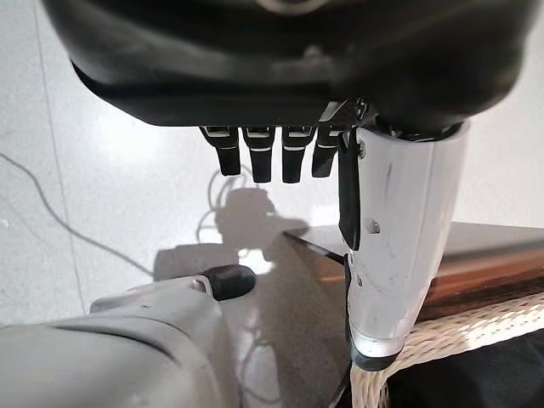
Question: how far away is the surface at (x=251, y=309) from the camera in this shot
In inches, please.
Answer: 21.0 inches

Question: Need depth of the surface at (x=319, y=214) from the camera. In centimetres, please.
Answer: 58.4 centimetres

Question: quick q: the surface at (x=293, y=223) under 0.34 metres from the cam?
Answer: no

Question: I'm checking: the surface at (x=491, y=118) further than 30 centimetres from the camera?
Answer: yes

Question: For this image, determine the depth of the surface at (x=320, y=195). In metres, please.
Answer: 0.592 metres

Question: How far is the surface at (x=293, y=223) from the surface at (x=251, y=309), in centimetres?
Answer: 18.8 centimetres

